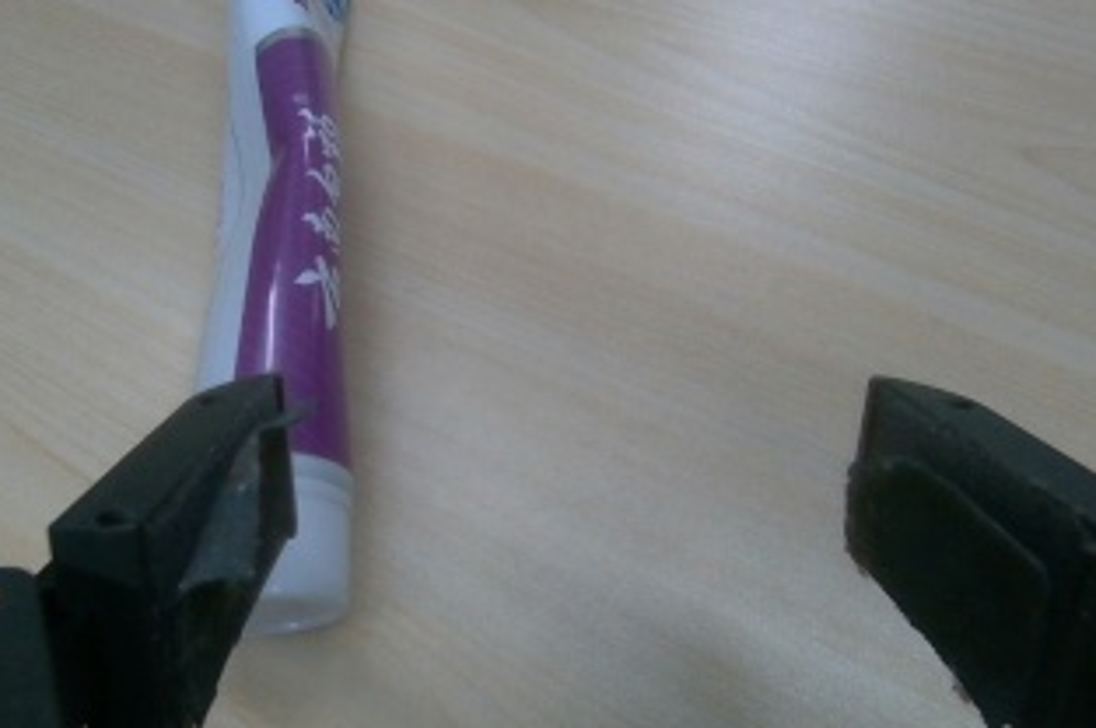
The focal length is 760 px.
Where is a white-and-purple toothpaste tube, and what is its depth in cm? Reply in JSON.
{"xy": [274, 295], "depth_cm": 13.8}
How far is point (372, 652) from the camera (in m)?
0.137
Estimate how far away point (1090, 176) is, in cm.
19.4
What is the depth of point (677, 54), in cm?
22.2
